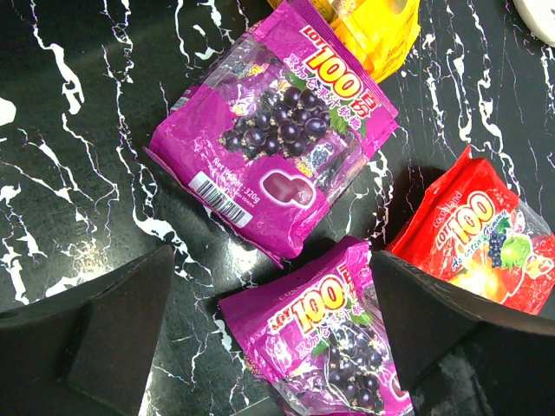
### From where this photo was taken, how far away is the red bag @ 473,236?
(A) 178 mm
(B) 314 mm
B

### Side of the red bag @ 473,236 with respect to the end effector: left or right?
(A) left
(B) right
B

### lateral delta fingertips to the purple candy bag @ 284,121
Give it in mm.
Right 5 mm

### how far in front of the tool tip is the purple candy bag @ 284,121, along the approach
(A) 64 mm
(B) 119 mm
(C) 222 mm
B

